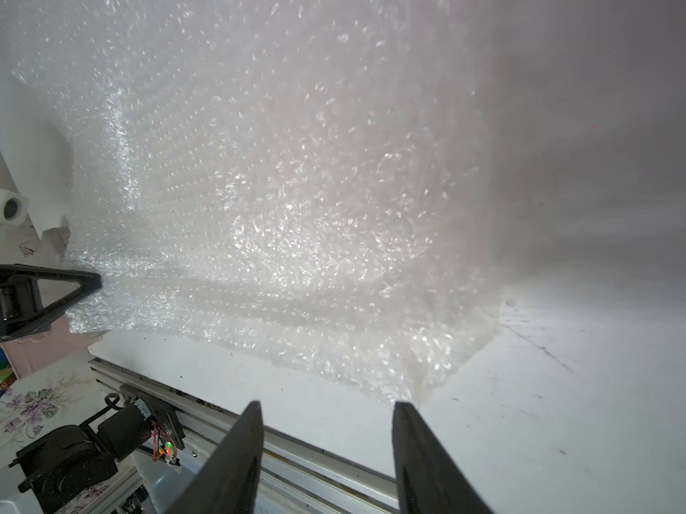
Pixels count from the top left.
Question: Along the gripper's pointing direction, how far is the fingertip plane from the bubble wrap at (275,132)?
Answer: The bubble wrap at (275,132) is 11.3 centimeters ahead.

Question: How far is the bubble wrap at (275,132) displaced sideways from the gripper fingers?
Answer: Roughly 2.9 centimeters left.

Question: vertical offset of the bubble wrap at (275,132) from the tool axis in the tool frame?
Answer: A correction of 7.3 centimeters up.

